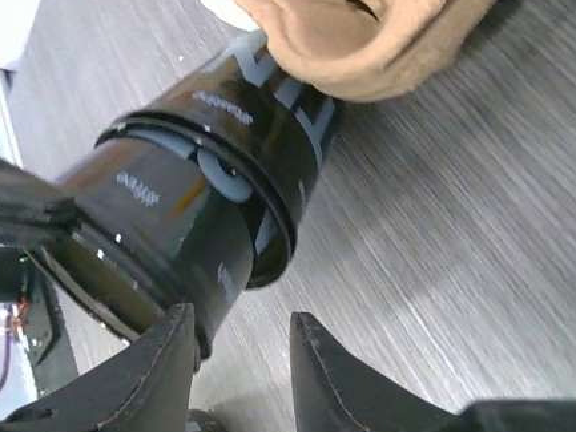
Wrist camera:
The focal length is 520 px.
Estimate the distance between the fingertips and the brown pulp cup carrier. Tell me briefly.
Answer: approx 5.2 inches
